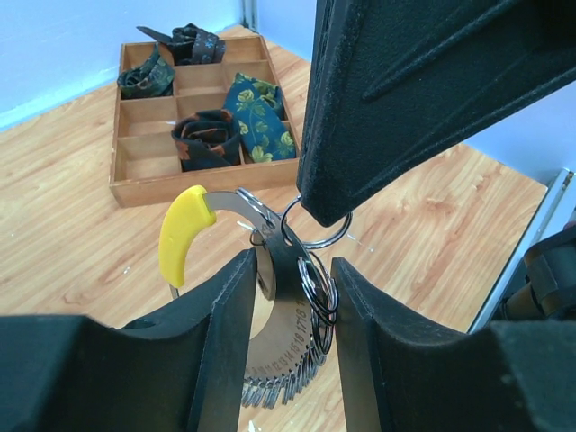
Q: Camera-to-surface at [34, 74] range?
A: roughly 56.5cm
Q: Does the gap between the lens and the surface at [317, 325] exceed 9.1cm? (Y/N)
A: Y
Q: I need to know if the surface at [459, 136] is closer than 20cm to the camera. (Y/N)
A: Y
Q: Can you tell how far the surface at [155, 178] is from the camera?
A: roughly 45.5cm
Q: Which of the surface at [265, 54] or the surface at [551, 122] is the shorter distance from the camera?
A: the surface at [551, 122]
Q: Compute the depth of the surface at [415, 94] in camera coordinates.
A: roughly 8.3cm
